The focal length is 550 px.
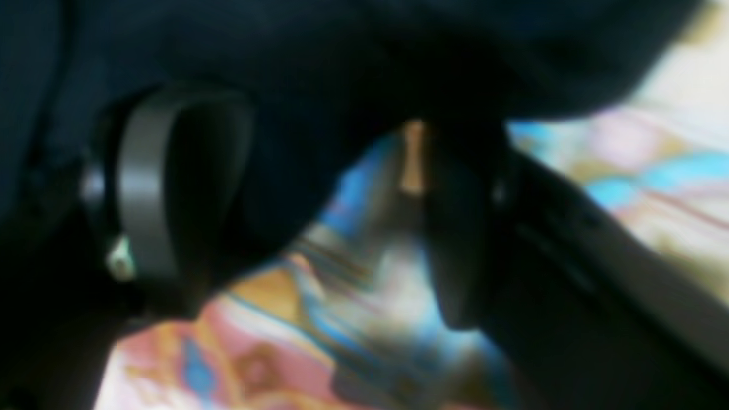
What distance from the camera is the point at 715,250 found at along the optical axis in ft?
0.345

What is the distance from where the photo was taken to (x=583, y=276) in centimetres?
7.1

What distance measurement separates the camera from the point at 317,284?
0.430 ft

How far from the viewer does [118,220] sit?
7.9 cm

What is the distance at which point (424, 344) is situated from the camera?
0.128 m

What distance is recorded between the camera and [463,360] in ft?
0.415

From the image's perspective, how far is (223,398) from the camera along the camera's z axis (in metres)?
0.150

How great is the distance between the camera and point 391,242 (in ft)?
0.388
